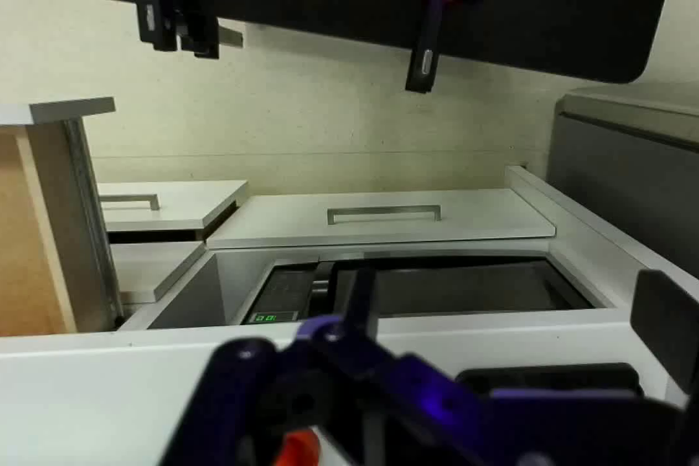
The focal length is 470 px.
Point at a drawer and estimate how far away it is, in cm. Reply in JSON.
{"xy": [478, 214], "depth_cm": 103.4}
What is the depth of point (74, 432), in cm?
51.8
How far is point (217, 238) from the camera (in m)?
0.90
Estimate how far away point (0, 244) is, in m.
0.60
